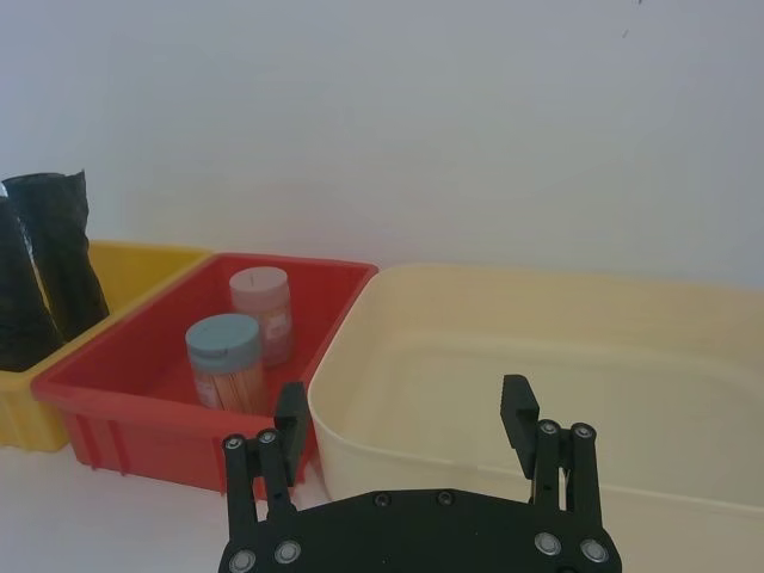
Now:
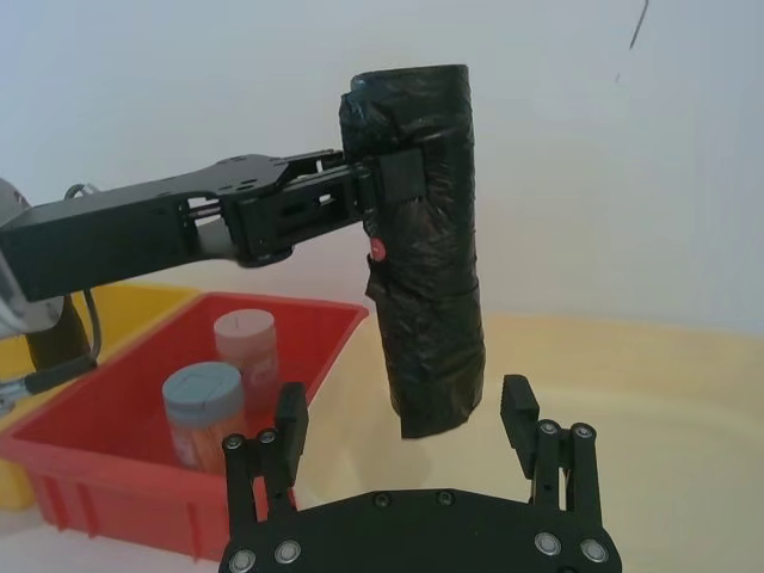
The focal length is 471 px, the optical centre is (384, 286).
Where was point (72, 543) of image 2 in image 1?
[106, 479]
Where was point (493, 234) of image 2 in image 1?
[502, 193]
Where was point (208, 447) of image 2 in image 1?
[229, 390]
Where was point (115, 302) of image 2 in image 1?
[131, 262]
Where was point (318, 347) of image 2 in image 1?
[329, 305]
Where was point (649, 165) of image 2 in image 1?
[660, 121]
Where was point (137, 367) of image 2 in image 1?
[157, 320]
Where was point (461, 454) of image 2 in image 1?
[468, 403]
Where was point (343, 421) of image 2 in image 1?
[355, 372]
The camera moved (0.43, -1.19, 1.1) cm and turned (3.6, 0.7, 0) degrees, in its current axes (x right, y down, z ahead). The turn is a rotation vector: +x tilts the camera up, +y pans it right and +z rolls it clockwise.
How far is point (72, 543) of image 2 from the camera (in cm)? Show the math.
Same point in image 1: (106, 479)
Lens distortion: small
Corrected for the turn = (106, 479) rotated by (-3.6, -0.7, 0) degrees = (90, 516)
Disparity in y = 516 - 543 = -27 px
Pixels from centre = 516 - 286 = 230 px
Depth = (focal length · move down - pixels from centre · move ahead) / disparity = (471 · (-1.19) - 230 · 1.1) / (-27) = (-560.49 - 253) / (-27) = -813.49 / (-27) = 30.1 cm
